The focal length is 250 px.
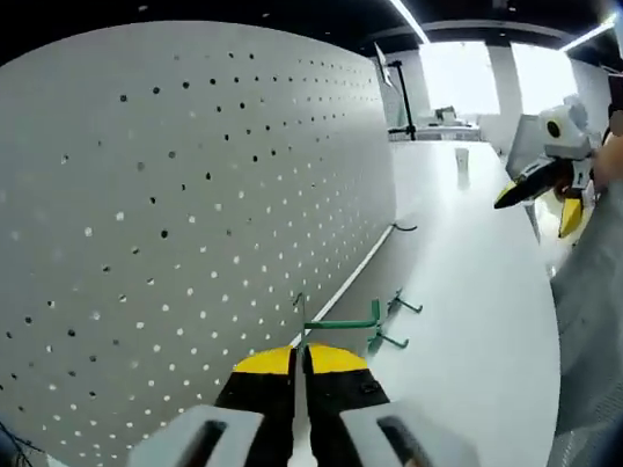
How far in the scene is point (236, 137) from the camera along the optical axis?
7.63 inches

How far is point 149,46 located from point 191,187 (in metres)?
0.121

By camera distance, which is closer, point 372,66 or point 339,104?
point 339,104

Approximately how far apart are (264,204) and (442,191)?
66.0cm

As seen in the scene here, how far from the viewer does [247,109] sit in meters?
0.197

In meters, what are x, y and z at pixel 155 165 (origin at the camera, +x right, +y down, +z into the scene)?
(-0.108, -0.048, 0.142)

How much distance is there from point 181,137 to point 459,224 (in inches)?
21.98

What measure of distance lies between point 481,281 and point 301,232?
0.300 m

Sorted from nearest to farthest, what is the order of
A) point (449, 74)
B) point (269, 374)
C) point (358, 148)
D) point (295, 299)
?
1. point (269, 374)
2. point (295, 299)
3. point (358, 148)
4. point (449, 74)

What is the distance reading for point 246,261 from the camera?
22.2 centimetres

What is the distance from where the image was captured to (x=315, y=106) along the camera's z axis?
275 millimetres

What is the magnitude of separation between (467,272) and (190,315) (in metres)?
0.401

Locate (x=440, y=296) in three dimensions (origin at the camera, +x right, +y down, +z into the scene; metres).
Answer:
(0.194, 0.093, 0.322)

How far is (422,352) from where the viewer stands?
0.246 meters

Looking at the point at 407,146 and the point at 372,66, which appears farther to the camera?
the point at 407,146

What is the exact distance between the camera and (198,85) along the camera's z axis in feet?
0.505

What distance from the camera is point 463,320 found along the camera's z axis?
26.9 cm

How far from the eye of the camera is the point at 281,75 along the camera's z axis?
224 millimetres

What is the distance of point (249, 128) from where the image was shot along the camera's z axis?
0.666ft

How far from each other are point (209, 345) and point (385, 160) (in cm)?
45.5

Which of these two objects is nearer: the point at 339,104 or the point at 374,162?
the point at 339,104

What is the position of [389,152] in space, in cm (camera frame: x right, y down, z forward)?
(17.3, -17.7, 49.9)

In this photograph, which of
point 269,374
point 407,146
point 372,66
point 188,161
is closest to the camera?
point 269,374
